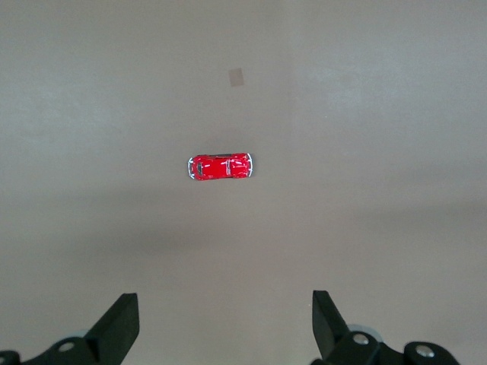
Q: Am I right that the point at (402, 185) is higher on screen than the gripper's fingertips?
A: yes
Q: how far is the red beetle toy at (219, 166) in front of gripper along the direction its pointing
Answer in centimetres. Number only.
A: 36.8
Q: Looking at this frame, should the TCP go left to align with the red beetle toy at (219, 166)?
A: yes
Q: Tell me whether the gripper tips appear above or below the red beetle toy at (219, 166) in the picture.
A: below
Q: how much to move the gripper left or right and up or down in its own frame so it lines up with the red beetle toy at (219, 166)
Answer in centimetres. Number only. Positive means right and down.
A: -3.7, -6.4
